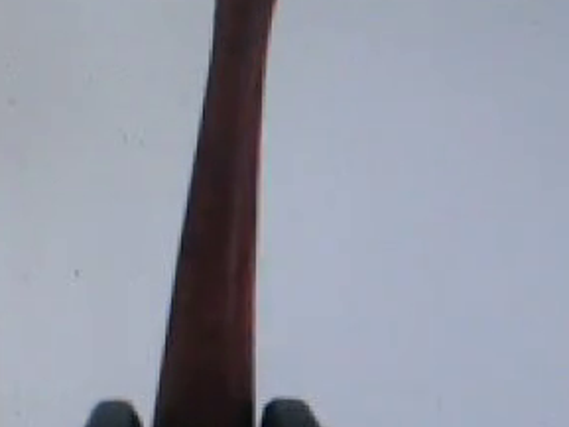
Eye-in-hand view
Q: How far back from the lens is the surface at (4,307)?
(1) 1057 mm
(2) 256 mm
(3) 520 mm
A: (3) 520 mm
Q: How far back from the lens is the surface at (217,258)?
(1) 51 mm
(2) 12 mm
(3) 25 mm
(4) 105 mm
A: (4) 105 mm
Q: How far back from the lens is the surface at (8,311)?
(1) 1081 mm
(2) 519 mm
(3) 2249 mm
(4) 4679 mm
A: (2) 519 mm
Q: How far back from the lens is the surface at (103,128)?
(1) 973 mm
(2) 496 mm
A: (2) 496 mm
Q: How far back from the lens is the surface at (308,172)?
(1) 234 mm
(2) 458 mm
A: (2) 458 mm
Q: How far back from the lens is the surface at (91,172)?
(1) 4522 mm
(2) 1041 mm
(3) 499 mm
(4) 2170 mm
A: (3) 499 mm
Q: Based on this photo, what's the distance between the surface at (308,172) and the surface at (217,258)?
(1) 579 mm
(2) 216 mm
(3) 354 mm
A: (3) 354 mm
